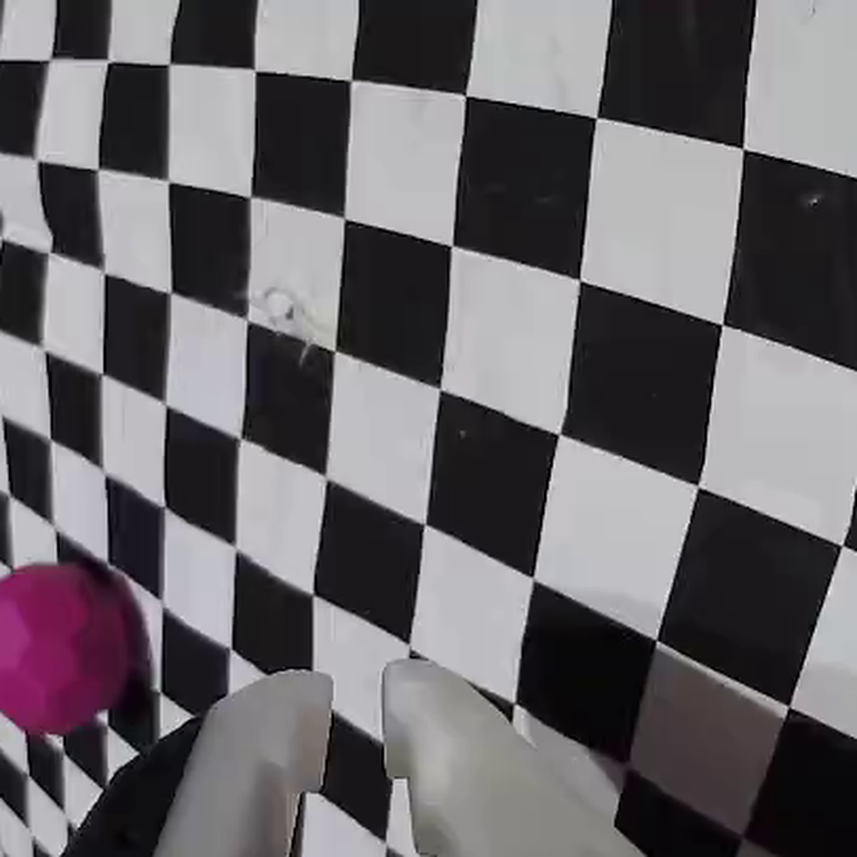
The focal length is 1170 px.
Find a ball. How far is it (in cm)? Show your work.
Location: (49, 644)
Endpoints: (45, 564), (67, 733)
Apparent size = sqrt((67 - 45)^2 + (733 - 564)^2) = 170 px
True size: about 3.3 cm
Depth = focal length * true size / apparent size = 1170 * 3.3 / 170 = 22.7 cm
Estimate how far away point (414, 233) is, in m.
0.15
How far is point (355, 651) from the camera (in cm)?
18.1
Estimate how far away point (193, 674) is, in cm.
21.7
